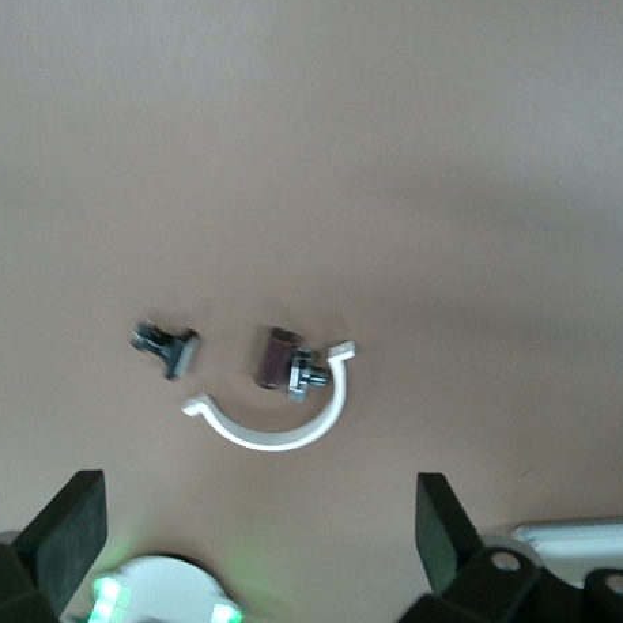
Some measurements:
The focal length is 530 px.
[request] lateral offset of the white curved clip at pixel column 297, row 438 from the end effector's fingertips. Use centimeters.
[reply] Right by 1.3 cm.
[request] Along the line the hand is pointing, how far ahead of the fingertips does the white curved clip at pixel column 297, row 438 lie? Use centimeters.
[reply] 41.8 cm.
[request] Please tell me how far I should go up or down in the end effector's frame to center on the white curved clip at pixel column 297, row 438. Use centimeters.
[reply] Down by 12.8 cm.
